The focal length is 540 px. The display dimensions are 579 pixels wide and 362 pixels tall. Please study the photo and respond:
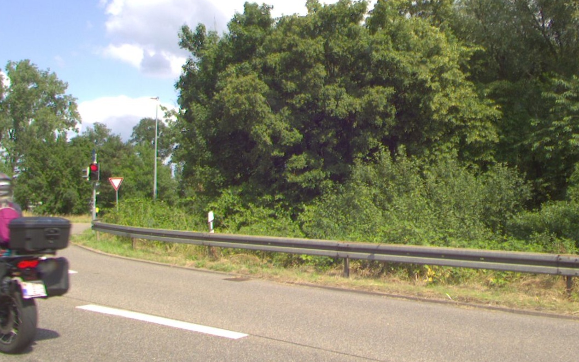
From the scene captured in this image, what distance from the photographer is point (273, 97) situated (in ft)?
73.3

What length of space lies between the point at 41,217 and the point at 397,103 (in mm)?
25078

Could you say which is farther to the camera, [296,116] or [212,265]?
[296,116]

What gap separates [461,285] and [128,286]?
5.89m

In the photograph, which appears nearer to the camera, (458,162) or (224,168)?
(458,162)

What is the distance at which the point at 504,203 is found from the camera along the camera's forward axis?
19.0m

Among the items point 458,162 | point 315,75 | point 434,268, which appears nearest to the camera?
point 434,268

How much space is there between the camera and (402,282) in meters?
9.88

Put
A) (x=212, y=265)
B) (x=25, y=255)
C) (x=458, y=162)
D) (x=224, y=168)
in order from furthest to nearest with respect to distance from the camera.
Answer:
(x=224, y=168) > (x=458, y=162) > (x=212, y=265) > (x=25, y=255)

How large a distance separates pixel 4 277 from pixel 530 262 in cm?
707

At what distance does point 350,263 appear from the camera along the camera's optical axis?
35.0ft

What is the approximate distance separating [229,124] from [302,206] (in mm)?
4395

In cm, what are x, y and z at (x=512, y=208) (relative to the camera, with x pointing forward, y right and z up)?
(1952, 826, -96)

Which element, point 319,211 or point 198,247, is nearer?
point 198,247

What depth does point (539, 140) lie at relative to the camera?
21.5 metres

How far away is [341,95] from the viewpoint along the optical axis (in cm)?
2089

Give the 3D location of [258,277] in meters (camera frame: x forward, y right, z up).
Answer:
(10.98, -0.63, -1.89)

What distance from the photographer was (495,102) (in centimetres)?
2346

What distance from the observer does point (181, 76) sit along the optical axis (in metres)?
31.7

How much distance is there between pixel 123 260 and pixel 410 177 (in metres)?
9.19

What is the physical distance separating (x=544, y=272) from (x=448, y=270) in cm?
213

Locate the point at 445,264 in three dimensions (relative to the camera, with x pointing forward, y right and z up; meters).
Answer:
(8.95, 2.65, -1.35)

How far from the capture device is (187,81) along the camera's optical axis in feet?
104
